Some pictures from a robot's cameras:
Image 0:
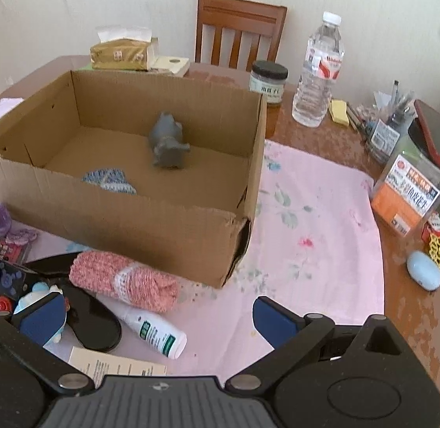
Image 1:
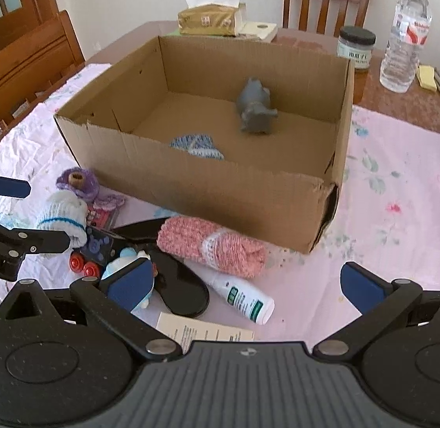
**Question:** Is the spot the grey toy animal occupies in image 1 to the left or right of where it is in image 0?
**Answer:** Right.

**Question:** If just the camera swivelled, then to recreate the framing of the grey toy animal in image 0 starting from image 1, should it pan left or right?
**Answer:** Right.

